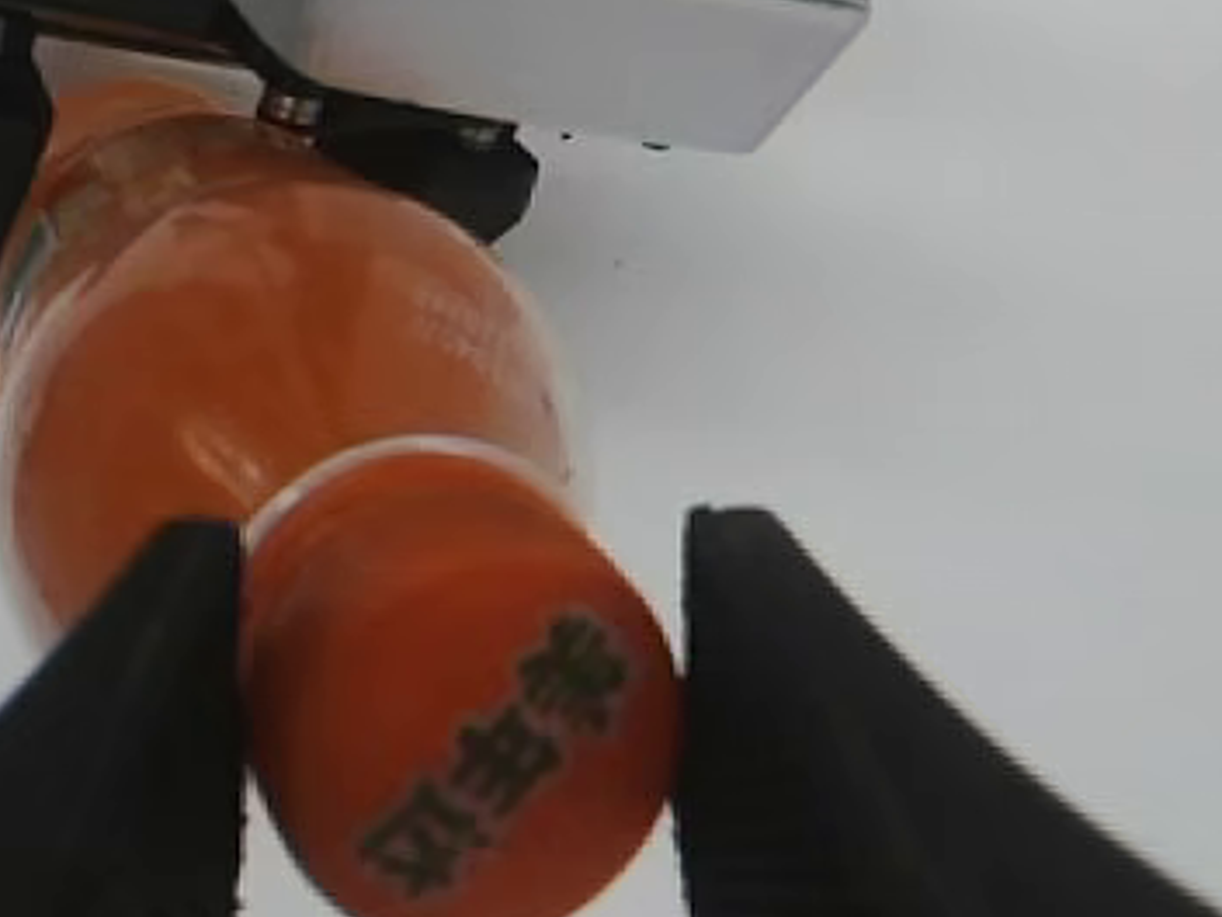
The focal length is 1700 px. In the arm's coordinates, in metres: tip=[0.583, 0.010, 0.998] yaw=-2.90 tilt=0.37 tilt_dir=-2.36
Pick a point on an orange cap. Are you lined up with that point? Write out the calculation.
Orange cap: at (470, 752)
Going straight down, the gripper lands at: (470, 651)
Offset right in the image ≈ -0.005 m
Offset up in the image ≈ -0.002 m
Image right, in the arm's axes = (cos(yaw), sin(yaw)) = (cos(-2.90), sin(-2.90)) = (-0.971, -0.239)
Image up, in the arm's axes = (-sin(yaw), cos(yaw)) = (0.239, -0.971)
Move = offset right × image right + offset up × image up = -0.005 × (-0.971, -0.239) + (-0.002) × (0.239, -0.971) = (0.004, 0.003) m
New position = tip + move = (0.583, 0.010) + (0.004, 0.003) = (0.587, 0.013) m
Distance to move = √(0.004² + 0.003²) = 0.005 m
Lined up (within 0.02 m)? 0.005 < 0.02, so yes
